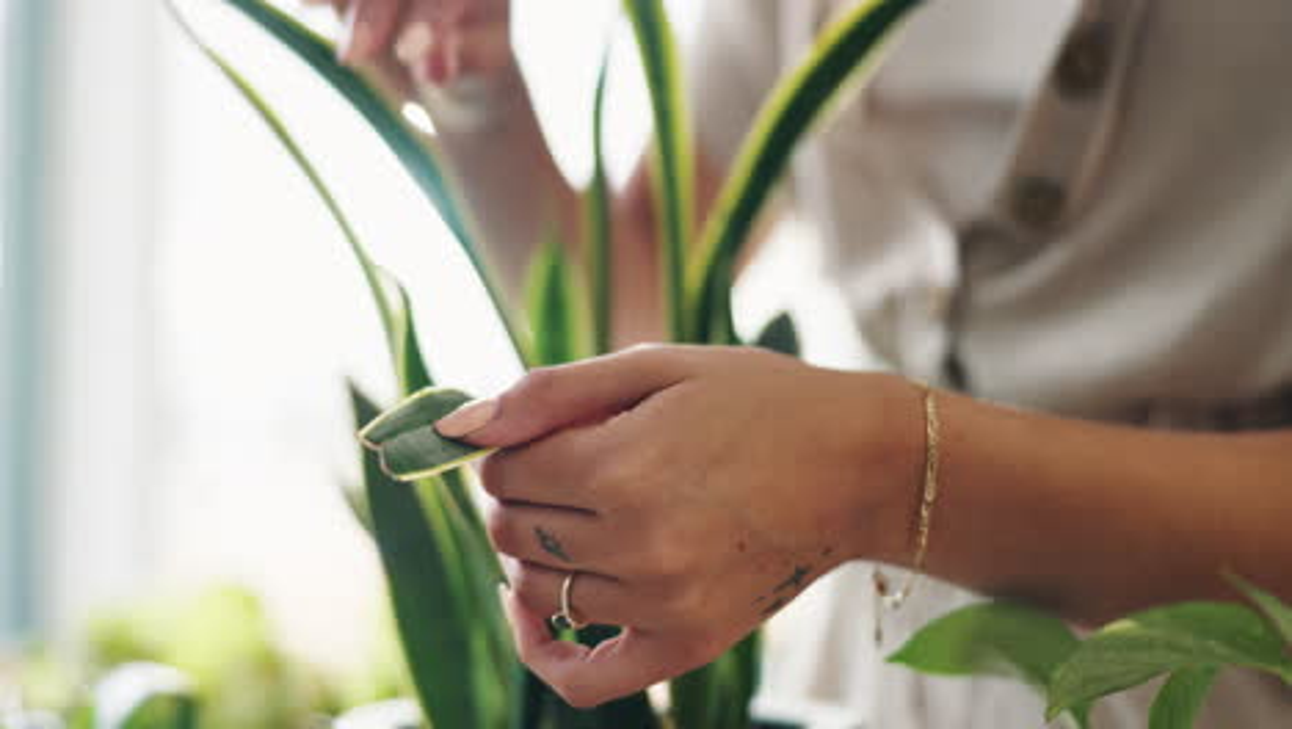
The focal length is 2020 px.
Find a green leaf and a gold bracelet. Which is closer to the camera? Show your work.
Green leaf: at (600, 227), depth ≈ 60.7 cm
Gold bracelet: at (920, 520), depth ≈ 54.6 cm
Compare the depths: 54.6 < 60.7
Closer to the camera: gold bracelet
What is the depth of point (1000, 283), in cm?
75.6
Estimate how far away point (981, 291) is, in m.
0.761
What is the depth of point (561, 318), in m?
0.623
